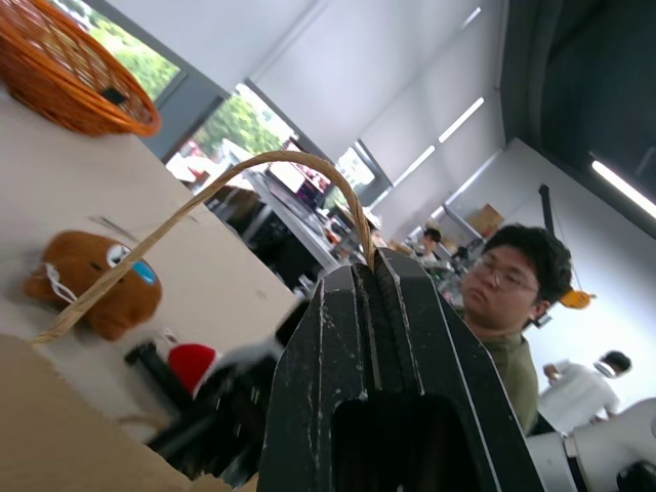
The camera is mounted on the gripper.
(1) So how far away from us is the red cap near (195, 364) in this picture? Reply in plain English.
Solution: Approximately 31.0 centimeters.
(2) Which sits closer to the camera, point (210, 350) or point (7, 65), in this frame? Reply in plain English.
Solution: That would be point (210, 350).
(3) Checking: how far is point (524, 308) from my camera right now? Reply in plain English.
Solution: 83.3 centimeters, roughly.
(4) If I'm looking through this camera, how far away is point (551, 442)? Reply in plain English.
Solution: 29.9 centimeters.
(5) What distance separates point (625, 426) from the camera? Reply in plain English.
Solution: It's 27.4 centimeters away.
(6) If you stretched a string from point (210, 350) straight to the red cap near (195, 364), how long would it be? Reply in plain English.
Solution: I get 2.0 centimeters.
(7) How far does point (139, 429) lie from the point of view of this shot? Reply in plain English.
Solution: Point (139, 429) sits about 27.0 centimeters away.
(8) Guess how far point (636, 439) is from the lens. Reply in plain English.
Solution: Estimated at 26.7 centimeters.
